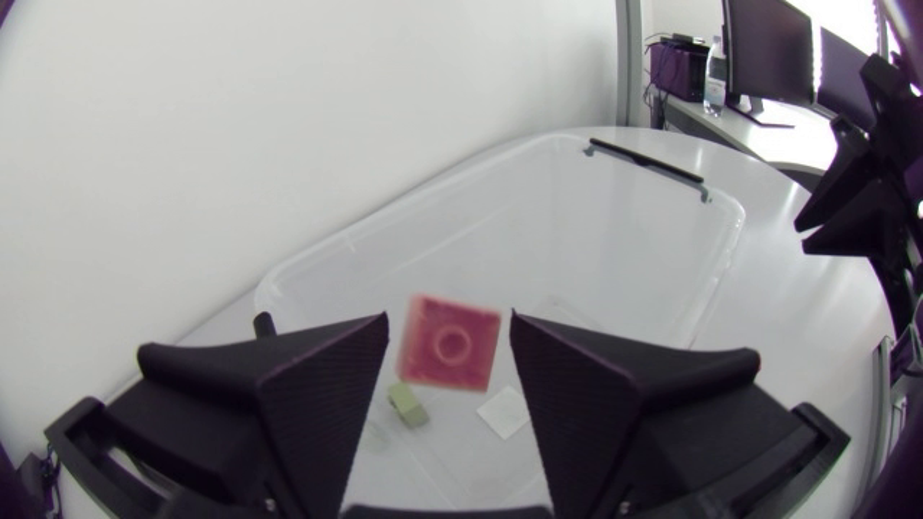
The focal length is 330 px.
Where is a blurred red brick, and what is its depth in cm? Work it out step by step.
Pixel: (455, 343)
Edge pixels: (403, 335), (494, 354)
Apparent size = √((494 − 403)² + (354 − 335)²) = 93 px
True size ≈ 2.8 cm
Distance from the camera = focal length × true size ÷ apparent size = 330 × 2.8 ÷ 93 = 9.9 cm
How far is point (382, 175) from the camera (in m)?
0.565
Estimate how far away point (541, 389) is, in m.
0.078
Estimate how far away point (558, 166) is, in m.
0.281
